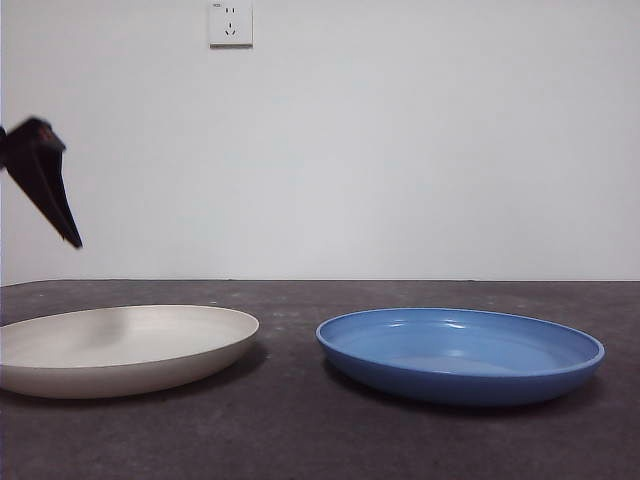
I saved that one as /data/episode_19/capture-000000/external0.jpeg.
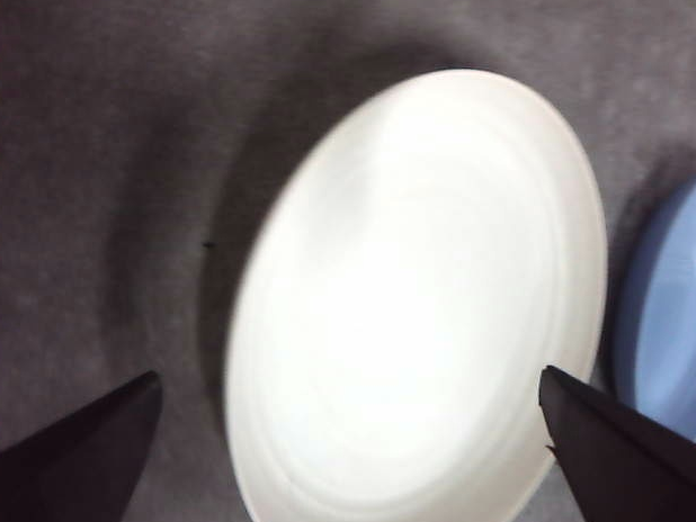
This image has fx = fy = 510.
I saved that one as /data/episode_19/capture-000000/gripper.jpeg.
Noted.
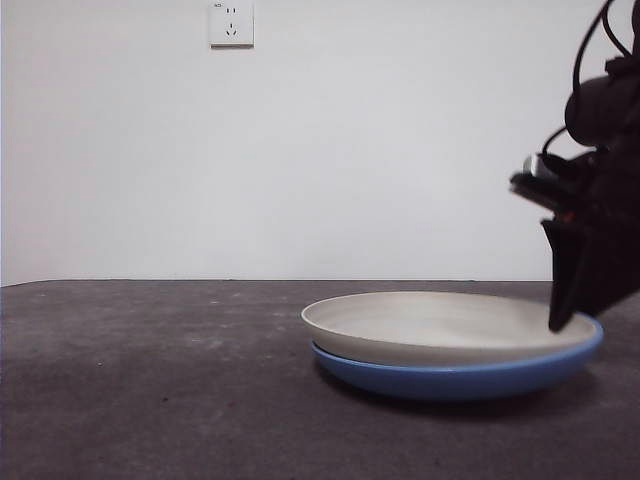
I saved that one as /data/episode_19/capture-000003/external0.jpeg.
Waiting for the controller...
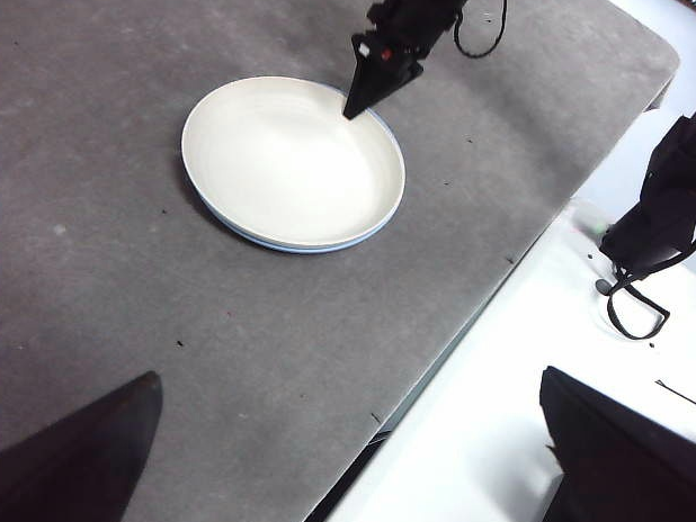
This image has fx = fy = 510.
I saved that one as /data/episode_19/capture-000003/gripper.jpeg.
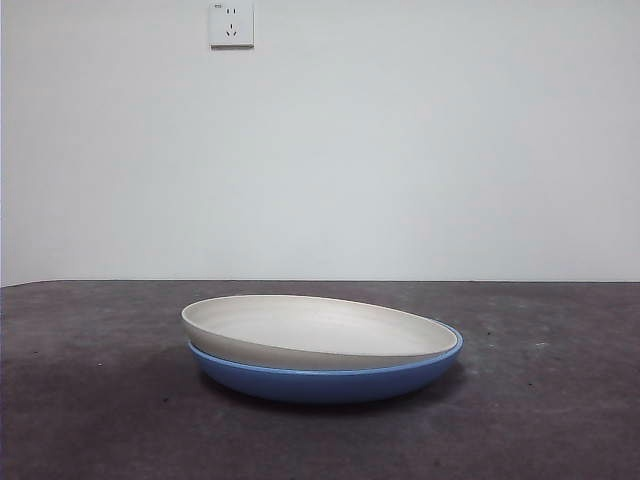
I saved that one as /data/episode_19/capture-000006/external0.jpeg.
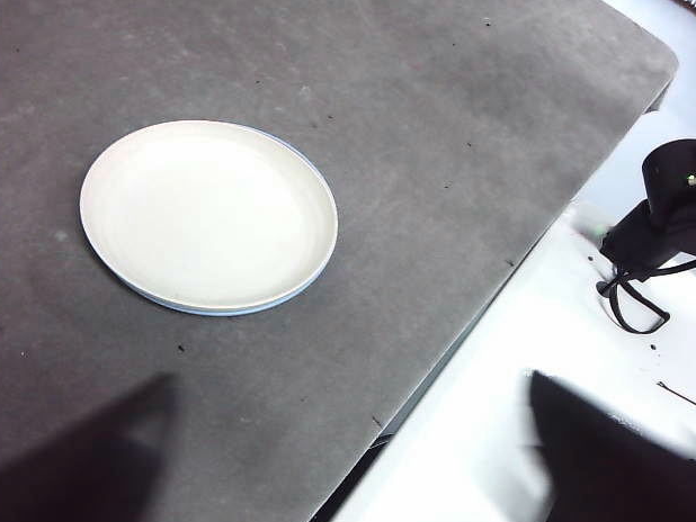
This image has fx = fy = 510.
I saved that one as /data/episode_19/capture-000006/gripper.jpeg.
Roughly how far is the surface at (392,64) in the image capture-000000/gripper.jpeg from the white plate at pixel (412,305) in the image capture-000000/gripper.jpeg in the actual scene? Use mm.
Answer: approximately 98 millimetres
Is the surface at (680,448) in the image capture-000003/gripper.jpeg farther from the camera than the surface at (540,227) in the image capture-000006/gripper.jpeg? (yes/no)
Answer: no
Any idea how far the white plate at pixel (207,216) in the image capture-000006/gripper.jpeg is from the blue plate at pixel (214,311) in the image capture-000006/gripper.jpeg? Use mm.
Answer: approximately 95 millimetres
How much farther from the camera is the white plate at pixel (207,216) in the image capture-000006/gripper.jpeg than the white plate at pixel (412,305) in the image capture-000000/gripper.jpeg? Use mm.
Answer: 229 millimetres
